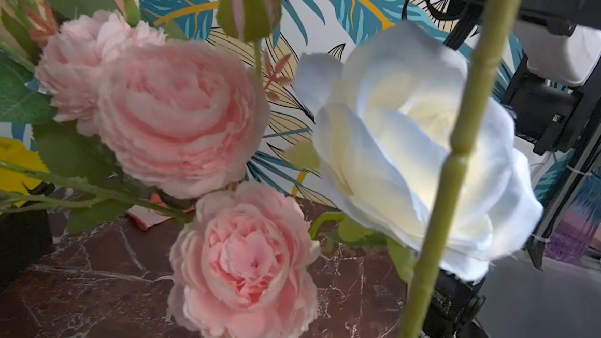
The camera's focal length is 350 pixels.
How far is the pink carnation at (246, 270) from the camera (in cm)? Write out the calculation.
True size ~ 6.2 cm
Edges: (173, 269), (307, 272)
Size in the image = sqrt((307 - 173)**2 + (272 - 269)**2) = 134 px
Distance = focal length * true size / size in the image = 350 * 6.2 / 134 = 16.2 cm
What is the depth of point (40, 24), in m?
0.206
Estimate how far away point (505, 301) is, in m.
0.691
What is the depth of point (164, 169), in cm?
14.6
